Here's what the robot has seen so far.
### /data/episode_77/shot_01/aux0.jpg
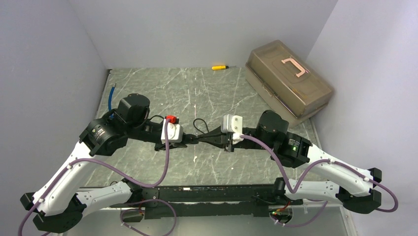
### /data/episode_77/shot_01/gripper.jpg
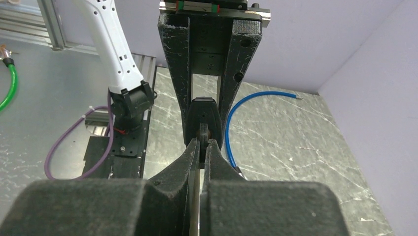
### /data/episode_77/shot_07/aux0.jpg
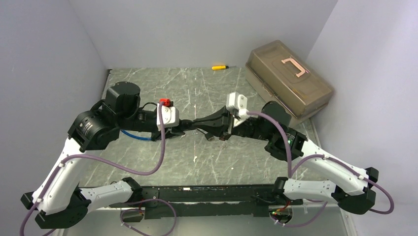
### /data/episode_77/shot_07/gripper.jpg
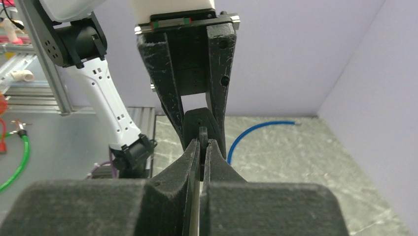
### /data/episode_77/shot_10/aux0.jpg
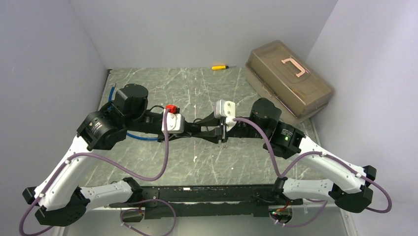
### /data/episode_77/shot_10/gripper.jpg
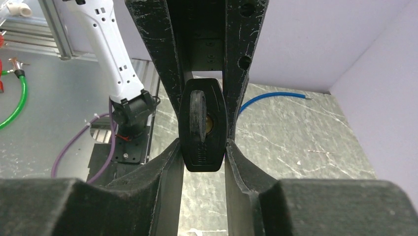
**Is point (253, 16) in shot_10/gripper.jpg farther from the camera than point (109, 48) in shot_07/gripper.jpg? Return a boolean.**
false

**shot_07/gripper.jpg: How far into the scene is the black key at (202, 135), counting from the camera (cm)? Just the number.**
14.7

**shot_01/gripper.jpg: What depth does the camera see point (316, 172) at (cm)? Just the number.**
66.2

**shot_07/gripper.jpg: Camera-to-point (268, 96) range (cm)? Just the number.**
85.8

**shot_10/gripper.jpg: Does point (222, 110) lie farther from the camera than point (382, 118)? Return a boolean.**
false

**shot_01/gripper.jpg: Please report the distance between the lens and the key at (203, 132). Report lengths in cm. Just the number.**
15.5

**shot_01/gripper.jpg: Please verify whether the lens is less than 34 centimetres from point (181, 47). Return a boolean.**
true

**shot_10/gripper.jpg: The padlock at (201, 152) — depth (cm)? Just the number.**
12.8

